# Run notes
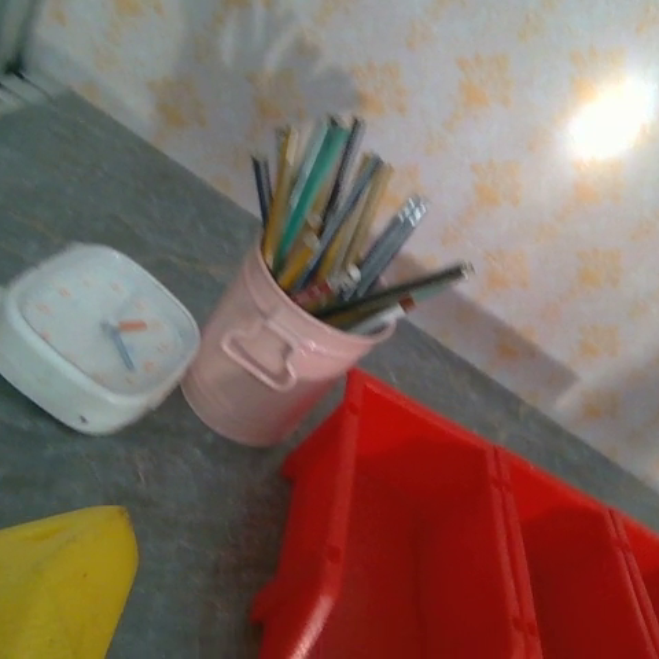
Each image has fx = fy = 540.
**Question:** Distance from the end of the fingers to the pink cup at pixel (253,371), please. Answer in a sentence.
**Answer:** The pink cup at pixel (253,371) lies roughly 21.9 cm from the fingertips.

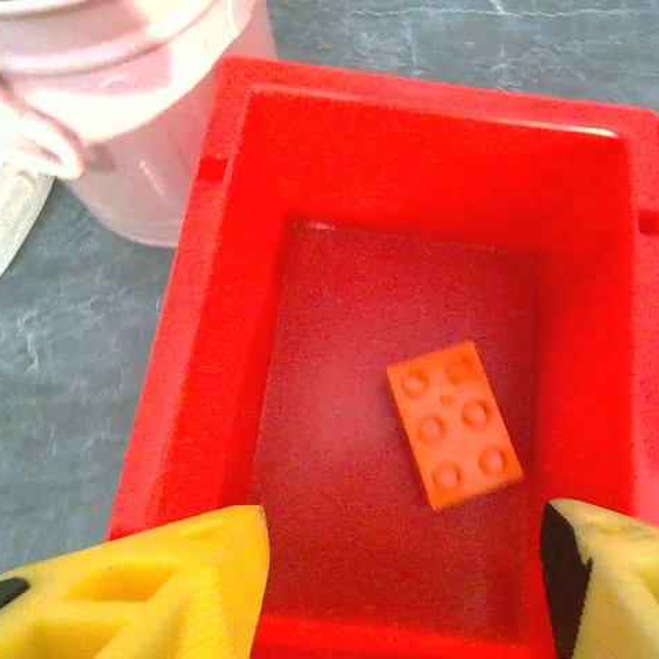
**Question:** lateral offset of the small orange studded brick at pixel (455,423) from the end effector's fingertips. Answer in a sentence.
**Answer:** I need to move sideways to line up with the small orange studded brick at pixel (455,423), and the move is 1.8 cm right.

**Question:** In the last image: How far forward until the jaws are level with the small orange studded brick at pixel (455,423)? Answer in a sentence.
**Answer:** Looking down the gripper's axis, the fingertips are behind the small orange studded brick at pixel (455,423) by 7.7 cm.

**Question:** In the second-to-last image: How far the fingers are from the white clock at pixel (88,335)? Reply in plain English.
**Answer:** Distance from the fingertips to the white clock at pixel (88,335): 25.2 cm.

